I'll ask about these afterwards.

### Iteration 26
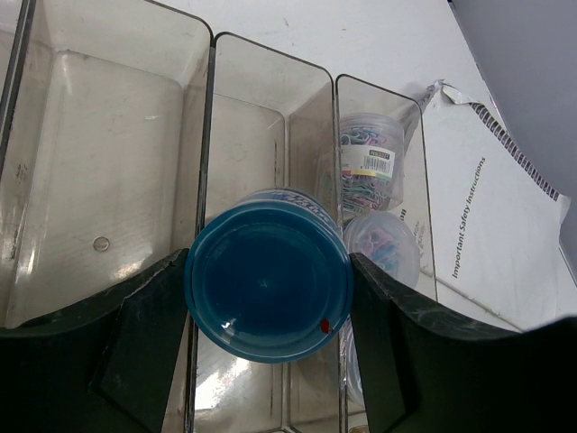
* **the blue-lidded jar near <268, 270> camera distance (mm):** 131
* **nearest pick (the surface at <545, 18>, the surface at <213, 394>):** surface at <213, 394>
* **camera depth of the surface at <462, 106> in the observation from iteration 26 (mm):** 336

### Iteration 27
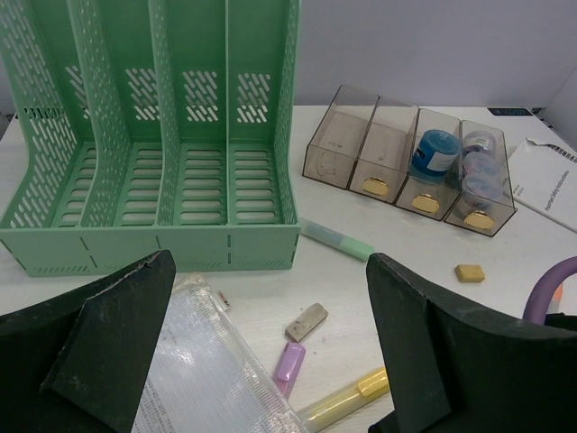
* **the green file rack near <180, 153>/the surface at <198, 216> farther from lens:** green file rack near <180, 153>
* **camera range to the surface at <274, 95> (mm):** 553
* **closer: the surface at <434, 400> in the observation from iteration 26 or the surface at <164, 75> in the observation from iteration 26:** surface at <434, 400> in the observation from iteration 26

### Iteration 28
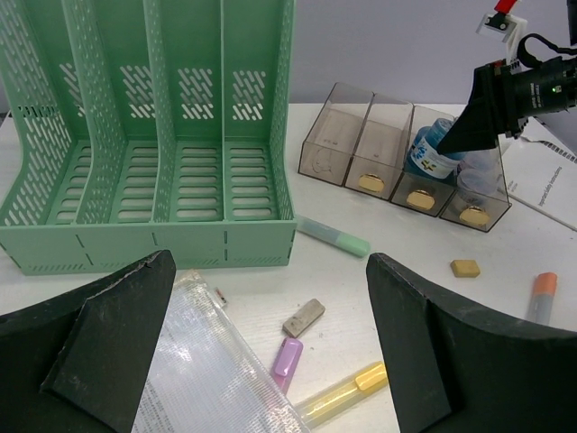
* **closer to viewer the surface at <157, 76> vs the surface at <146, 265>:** surface at <146, 265>
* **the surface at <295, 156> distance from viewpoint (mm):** 625
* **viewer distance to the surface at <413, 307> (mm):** 97

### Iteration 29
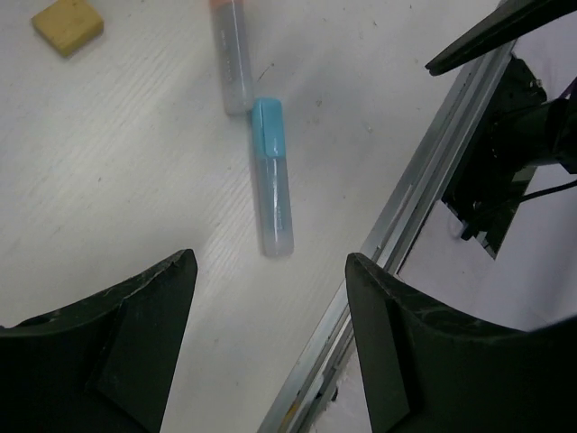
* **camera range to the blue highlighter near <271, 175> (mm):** 264

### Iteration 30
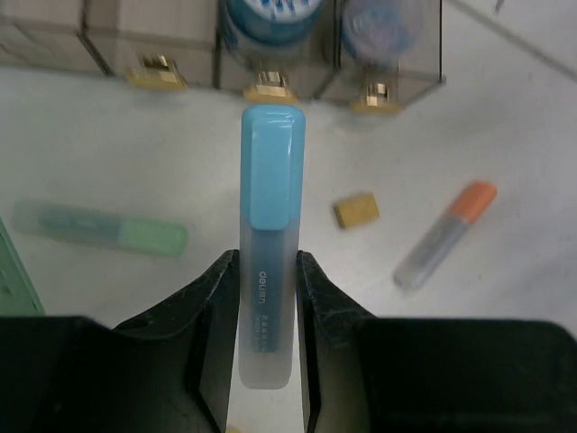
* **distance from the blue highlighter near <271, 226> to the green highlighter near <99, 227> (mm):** 175
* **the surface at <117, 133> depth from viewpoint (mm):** 267
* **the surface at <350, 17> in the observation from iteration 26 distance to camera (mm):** 331
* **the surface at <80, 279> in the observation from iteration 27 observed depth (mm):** 429
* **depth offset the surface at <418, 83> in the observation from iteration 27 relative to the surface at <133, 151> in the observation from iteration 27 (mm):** 179
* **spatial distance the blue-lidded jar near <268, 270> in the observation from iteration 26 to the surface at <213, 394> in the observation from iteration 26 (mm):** 121
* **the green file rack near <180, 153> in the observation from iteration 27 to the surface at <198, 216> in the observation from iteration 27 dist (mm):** 141
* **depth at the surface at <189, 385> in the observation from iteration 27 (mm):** 360
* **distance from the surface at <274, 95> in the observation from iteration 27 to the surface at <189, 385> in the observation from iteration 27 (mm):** 419
